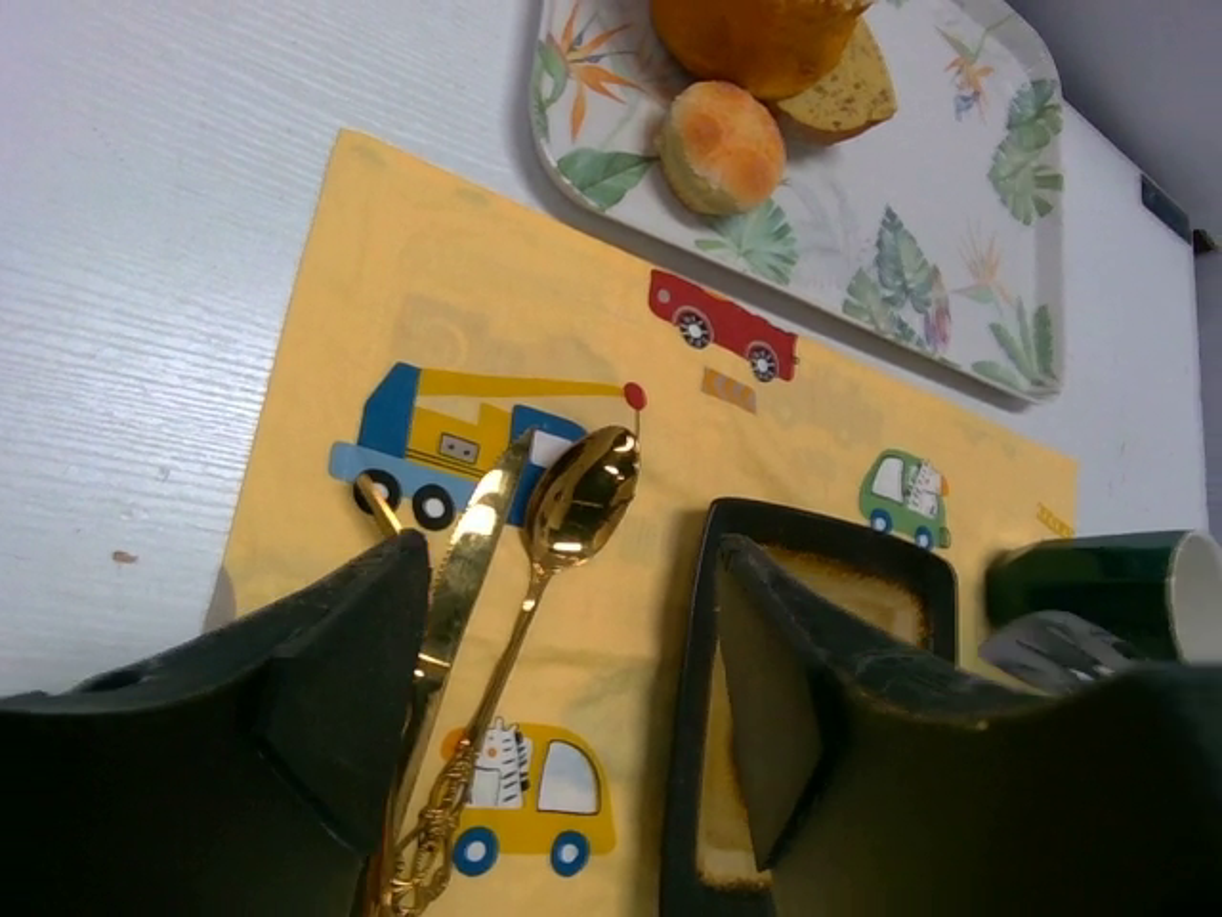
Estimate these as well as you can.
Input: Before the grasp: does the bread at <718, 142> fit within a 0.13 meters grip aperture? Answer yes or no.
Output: Yes
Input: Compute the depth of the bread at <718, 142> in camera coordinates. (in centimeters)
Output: 35.4 centimeters
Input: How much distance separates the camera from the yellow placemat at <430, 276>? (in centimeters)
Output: 31.0 centimeters
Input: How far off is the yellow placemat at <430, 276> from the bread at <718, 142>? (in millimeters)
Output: 154 millimeters
